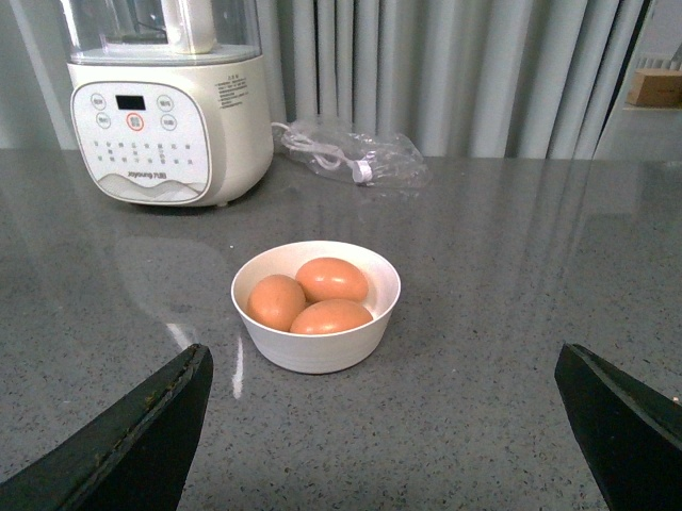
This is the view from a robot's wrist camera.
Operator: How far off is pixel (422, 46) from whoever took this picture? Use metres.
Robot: 0.665 metres
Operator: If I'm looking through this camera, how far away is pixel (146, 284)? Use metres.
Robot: 0.382 metres
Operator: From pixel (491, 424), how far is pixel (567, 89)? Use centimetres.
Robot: 61.8 centimetres
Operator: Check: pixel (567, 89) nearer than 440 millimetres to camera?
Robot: no
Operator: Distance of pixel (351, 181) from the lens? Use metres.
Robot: 0.615 metres
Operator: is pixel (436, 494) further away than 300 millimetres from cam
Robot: no
